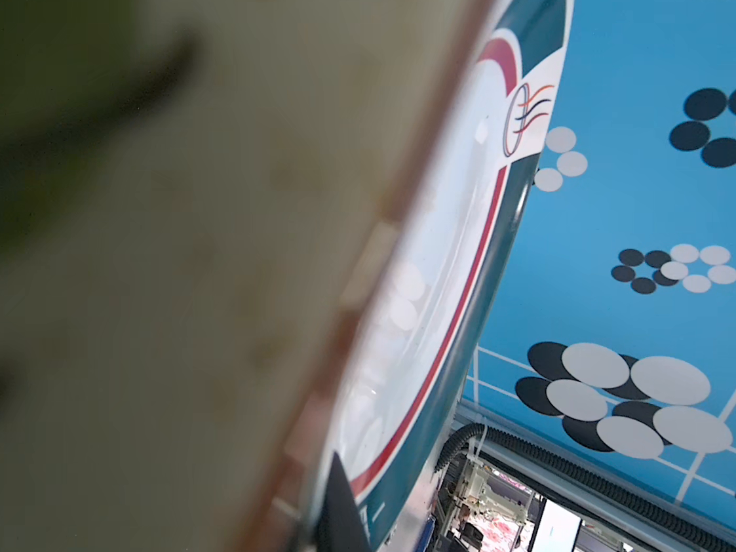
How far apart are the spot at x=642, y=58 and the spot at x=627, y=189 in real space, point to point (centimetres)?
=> 8.0cm
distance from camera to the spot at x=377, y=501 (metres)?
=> 0.171m
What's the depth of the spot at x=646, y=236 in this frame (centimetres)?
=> 32.4cm
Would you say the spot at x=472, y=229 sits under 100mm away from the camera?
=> No
